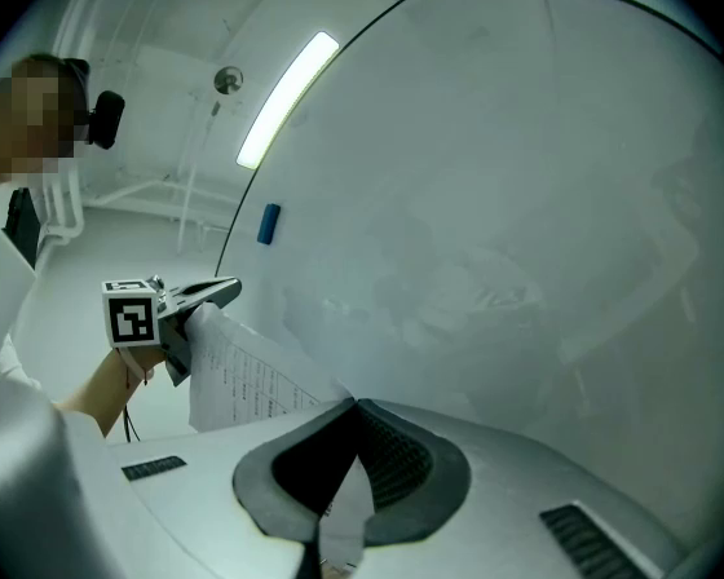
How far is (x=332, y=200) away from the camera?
207mm

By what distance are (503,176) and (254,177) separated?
0.626m

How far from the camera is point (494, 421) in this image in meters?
0.086

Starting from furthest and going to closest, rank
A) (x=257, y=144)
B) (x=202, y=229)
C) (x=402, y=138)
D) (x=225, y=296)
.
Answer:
1. (x=202, y=229)
2. (x=257, y=144)
3. (x=225, y=296)
4. (x=402, y=138)

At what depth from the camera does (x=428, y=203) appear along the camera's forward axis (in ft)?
0.430

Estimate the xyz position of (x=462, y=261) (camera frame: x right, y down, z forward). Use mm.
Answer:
(61, -17, 113)

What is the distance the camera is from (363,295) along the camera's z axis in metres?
0.161

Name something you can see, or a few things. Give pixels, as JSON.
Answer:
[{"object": "paper", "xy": [242, 375]}]

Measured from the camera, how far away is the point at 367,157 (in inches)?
7.03

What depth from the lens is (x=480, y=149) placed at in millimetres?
107

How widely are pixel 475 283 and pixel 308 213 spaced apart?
0.698 ft

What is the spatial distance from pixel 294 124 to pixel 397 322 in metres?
0.480

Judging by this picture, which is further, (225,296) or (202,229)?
(202,229)

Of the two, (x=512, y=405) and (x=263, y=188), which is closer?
(x=512, y=405)

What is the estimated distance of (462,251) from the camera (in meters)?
0.113

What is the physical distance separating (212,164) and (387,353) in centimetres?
274.3

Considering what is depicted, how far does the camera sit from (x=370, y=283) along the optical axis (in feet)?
0.520

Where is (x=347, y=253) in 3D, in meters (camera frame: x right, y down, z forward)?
(-0.014, -0.033, 0.181)
